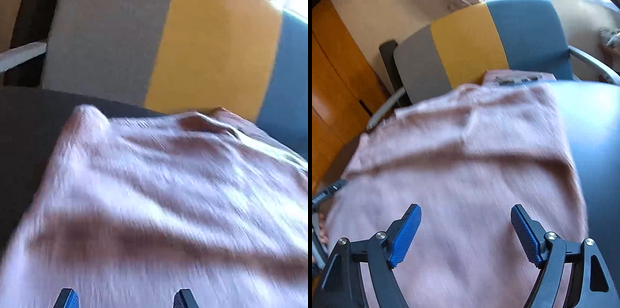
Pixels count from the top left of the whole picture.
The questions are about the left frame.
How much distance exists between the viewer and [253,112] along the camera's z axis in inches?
37.84

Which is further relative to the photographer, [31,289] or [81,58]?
[81,58]

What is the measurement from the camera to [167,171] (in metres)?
0.220

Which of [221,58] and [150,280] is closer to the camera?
[150,280]

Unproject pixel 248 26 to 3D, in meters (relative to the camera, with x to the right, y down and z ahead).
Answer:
(0.333, -0.465, 0.834)

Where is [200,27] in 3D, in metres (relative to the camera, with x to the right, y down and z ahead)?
(0.160, -0.435, 0.828)

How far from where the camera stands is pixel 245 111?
3.139 feet

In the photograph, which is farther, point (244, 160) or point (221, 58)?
point (221, 58)

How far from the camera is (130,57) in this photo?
0.848m

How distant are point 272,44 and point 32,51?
2.643ft

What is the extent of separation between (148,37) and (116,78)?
0.569ft

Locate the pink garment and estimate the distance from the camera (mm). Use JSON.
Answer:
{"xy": [197, 234], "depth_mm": 169}

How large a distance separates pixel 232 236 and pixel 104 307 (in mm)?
102

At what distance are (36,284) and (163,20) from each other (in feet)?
2.824

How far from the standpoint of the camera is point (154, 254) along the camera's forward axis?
152mm

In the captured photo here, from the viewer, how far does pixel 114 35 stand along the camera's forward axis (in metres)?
0.809

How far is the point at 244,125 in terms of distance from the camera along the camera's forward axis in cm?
86.0

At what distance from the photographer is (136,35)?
32.18 inches
